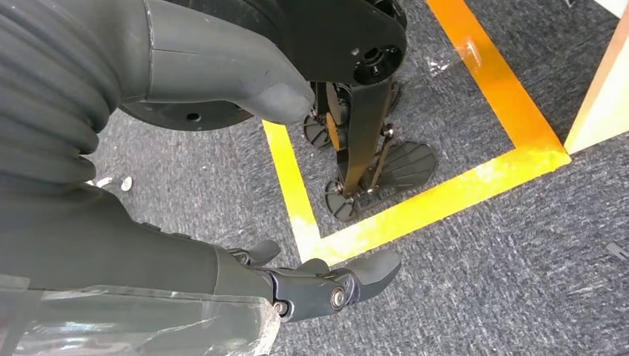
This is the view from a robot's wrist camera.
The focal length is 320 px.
- What distance separates the spot at pixel (547,53) from the camera (centimeters)? Round it.
- About 62 centimetres.
- At what distance from the camera does the spot at pixel (550,56) appear (centimeters)? Round it.
- Roughly 61 centimetres from the viewpoint.
- From the spot at pixel (422,268), how far is the spot at pixel (268,147) (centimeters)? Round it.
- Roughly 51 centimetres.
- I need to know which is nearer the camera, the spot at pixel (550,227) or the spot at pixel (268,147).
- That would be the spot at pixel (550,227).
- What's the depth to the spot at pixel (422,268) (centimeters)? Round it.
- That's 63 centimetres.
- Which has the lower depth value, the spot at pixel (256,176) or the spot at pixel (422,196)?
- Closer: the spot at pixel (422,196)
